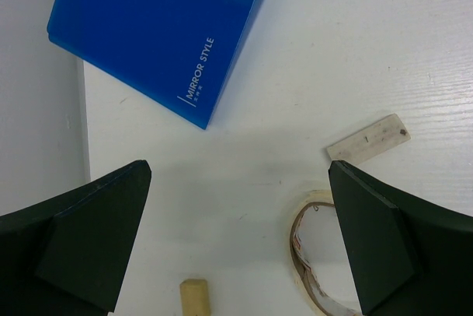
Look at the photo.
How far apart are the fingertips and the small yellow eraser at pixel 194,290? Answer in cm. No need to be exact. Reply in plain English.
My estimate: 17 cm.

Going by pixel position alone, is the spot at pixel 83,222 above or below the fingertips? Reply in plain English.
The spot at pixel 83,222 appears below the fingertips in the image.

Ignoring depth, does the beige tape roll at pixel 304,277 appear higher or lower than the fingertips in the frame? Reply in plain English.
The beige tape roll at pixel 304,277 is lower in the frame.

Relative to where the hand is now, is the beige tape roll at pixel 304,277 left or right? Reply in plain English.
Right, I think.

